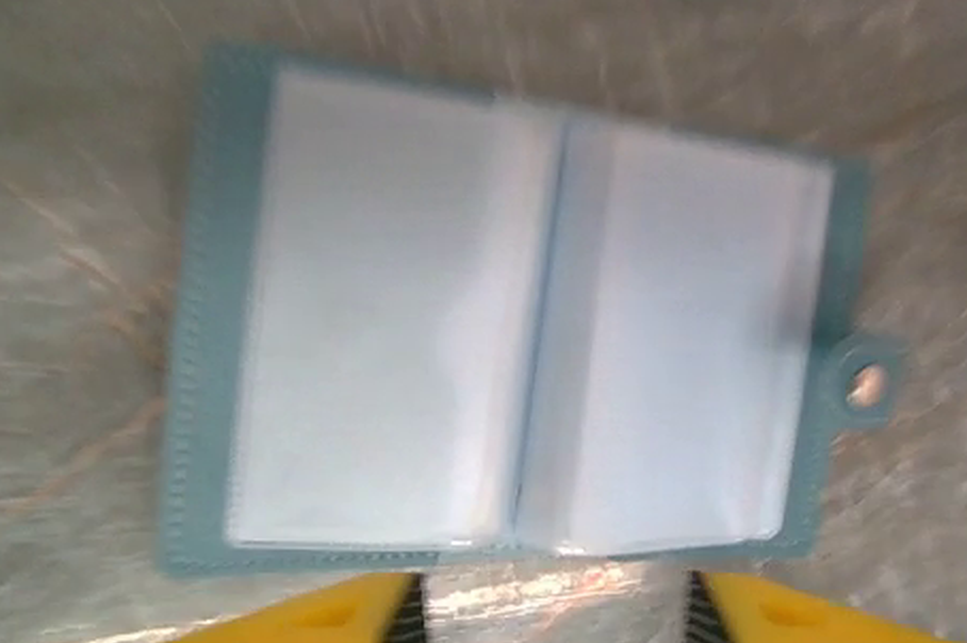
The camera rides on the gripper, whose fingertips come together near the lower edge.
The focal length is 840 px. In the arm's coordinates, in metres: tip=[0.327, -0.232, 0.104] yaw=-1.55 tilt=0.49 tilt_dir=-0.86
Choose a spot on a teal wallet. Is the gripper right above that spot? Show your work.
Teal wallet: at (482, 326)
Where the gripper would land: (399, 413)
Offset right in the picture ~ 0.018 m
Offset up in the picture ~ 0.018 m
Picture right, in the arm's axes = (cos(yaw), sin(yaw)) = (cos(-1.55), sin(-1.55)) = (0.021, -1.000)
Picture up, in the arm's axes = (-sin(yaw), cos(yaw)) = (1.000, 0.021)
Move = offset right * picture right + offset up * picture up = 0.018 * (0.021, -1.000) + 0.018 * (1.000, 0.021) = (0.018, -0.018) m
Goal = tip + move = (0.327, -0.232) + (0.018, -0.018) = (0.345, -0.250) m
Length of the move = sqrt(0.018**2 + (-0.018)**2) = 0.025 m
Lined up (within 0.02 m)? 0.025 >= 0.02, so no
